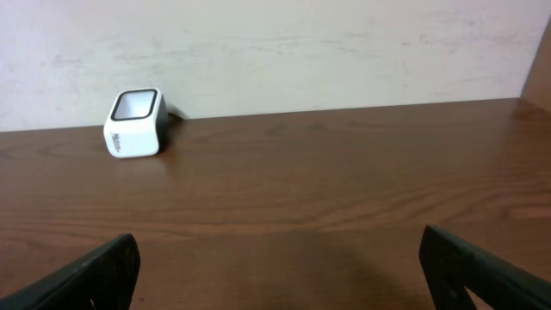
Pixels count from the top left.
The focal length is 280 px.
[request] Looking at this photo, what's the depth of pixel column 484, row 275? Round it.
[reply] 7cm.
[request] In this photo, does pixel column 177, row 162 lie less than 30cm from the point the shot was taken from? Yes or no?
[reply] No.
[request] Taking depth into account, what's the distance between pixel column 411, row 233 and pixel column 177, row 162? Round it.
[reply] 35cm.
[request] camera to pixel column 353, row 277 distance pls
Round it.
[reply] 26cm.
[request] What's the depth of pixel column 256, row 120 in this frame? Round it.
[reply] 58cm.
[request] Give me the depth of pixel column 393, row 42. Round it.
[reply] 54cm.
